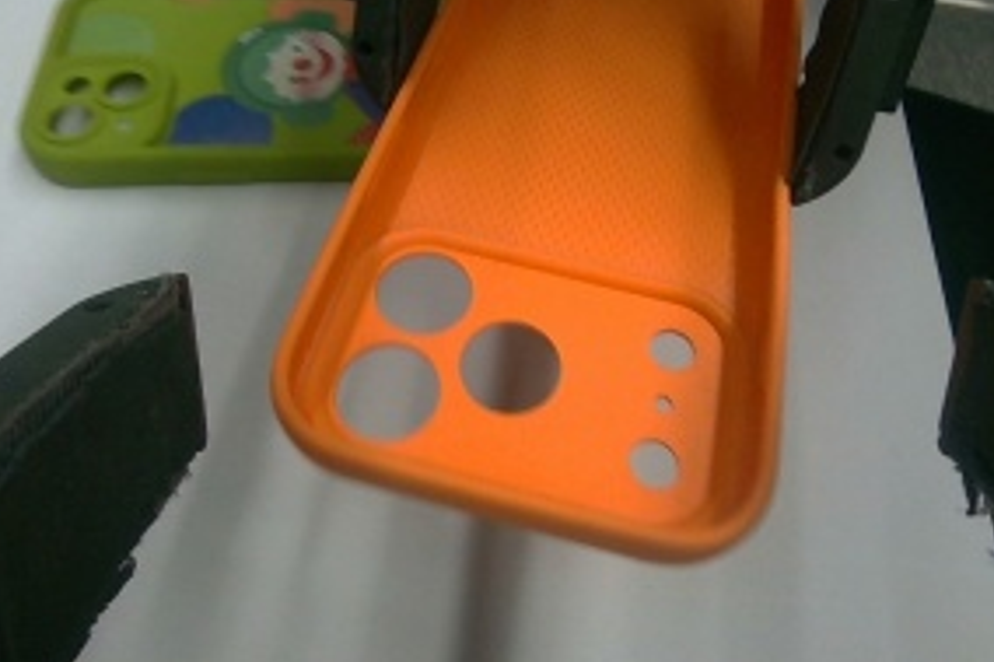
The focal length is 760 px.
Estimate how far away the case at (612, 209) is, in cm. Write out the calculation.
Actual span ≈ 7.4 cm
Endpoints: (376, 146), (789, 257)
Span in the image = √((789 - 376)² + (257 - 146)²) = 428 px
Distance from the camera = focal length × actual span / span in the image = 760 × 7.4 / 428 = 13.1 cm
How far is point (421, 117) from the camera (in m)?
0.149
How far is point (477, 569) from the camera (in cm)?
17.5
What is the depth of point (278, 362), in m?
0.113
